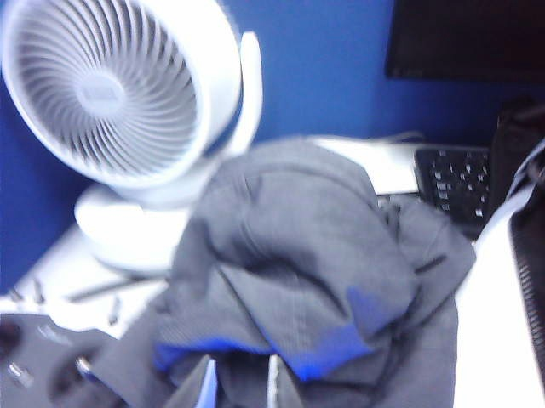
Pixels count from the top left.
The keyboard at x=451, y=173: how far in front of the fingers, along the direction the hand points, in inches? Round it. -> 14
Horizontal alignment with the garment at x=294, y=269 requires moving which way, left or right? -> right
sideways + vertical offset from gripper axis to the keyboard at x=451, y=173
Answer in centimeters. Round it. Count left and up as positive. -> (-21, -11)
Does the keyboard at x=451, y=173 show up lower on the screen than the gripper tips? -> no
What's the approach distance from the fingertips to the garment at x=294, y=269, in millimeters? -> 115
